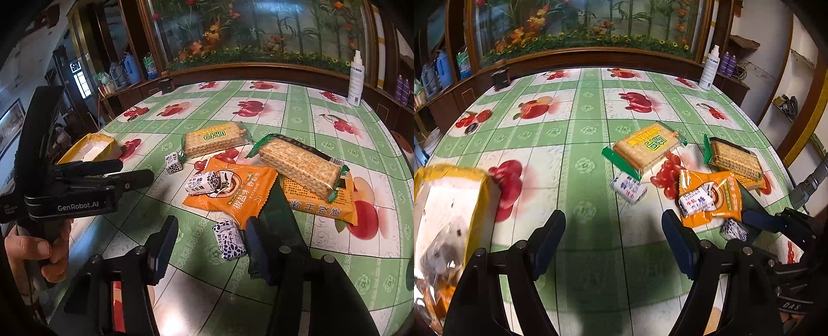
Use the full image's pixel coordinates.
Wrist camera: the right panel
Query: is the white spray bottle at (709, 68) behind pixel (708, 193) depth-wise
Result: Yes.
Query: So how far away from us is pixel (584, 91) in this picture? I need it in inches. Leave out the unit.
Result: 12.5
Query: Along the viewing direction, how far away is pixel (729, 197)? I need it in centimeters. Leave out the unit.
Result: 14.1
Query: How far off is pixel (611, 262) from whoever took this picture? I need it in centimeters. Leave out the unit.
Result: 12.2
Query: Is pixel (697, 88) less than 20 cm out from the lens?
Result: No.
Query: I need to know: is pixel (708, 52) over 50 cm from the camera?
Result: Yes.
